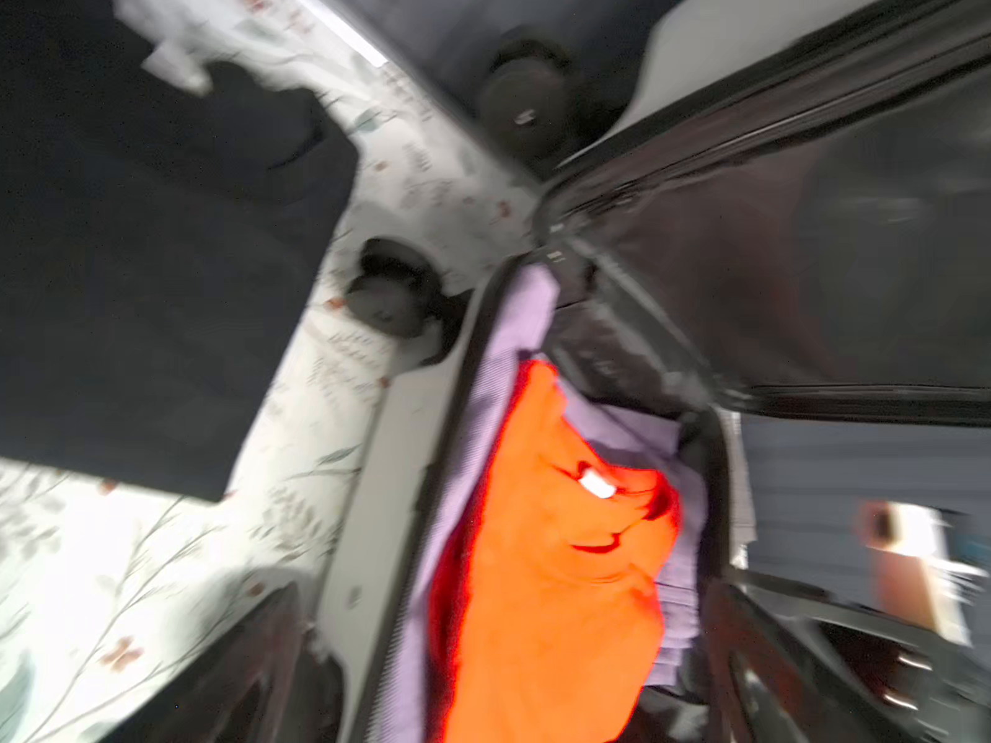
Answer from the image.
1. Which side of the luggage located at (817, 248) do I put my fingers on to slide it farther from the gripper, right or left, in the camera view?
[A] left
[B] right
A
2. Turning the photo upside down by flipping it top to bottom, on which side would the luggage appear, right or left?
[A] right
[B] left
A
